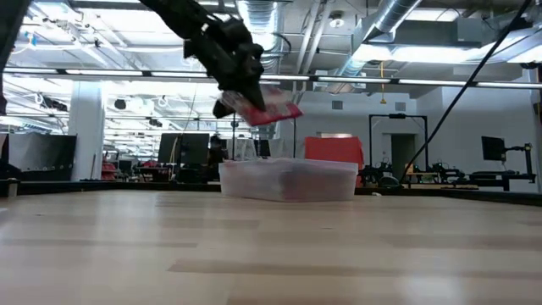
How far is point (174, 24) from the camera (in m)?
0.560
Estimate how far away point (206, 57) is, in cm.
56.2
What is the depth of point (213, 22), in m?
0.564
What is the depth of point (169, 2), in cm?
53.1
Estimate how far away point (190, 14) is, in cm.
53.9
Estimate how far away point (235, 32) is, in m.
0.600
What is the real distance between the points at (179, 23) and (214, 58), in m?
0.100
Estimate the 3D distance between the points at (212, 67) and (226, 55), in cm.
3.7
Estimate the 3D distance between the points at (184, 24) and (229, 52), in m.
0.102
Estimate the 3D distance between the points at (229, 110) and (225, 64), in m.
0.116
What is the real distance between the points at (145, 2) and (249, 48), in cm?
23.7
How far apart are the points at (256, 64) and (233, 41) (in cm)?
7.2
